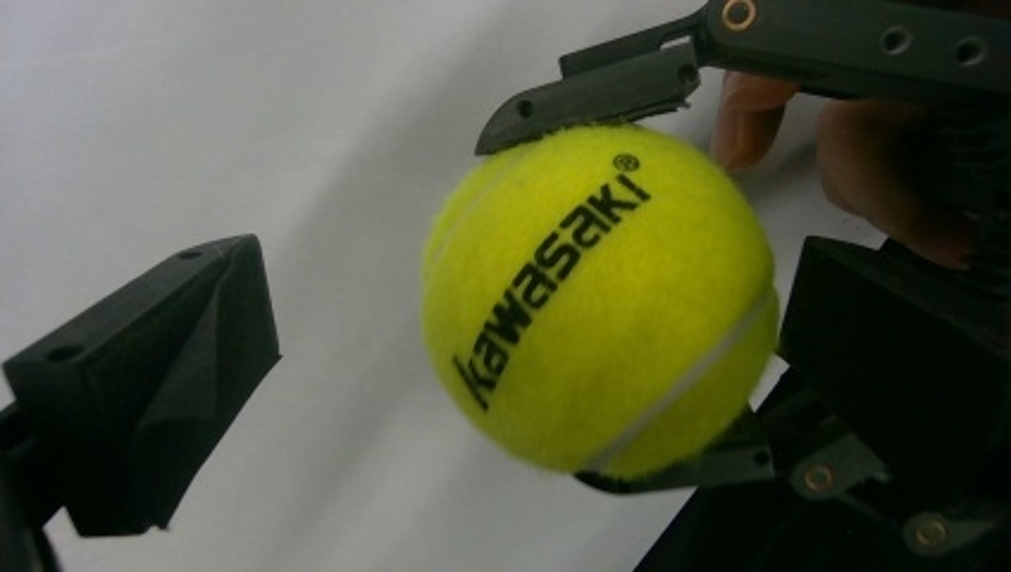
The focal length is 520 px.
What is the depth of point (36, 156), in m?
0.150
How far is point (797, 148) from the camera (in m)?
0.188
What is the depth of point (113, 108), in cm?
15.1
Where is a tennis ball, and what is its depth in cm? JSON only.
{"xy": [602, 306], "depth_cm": 8.6}
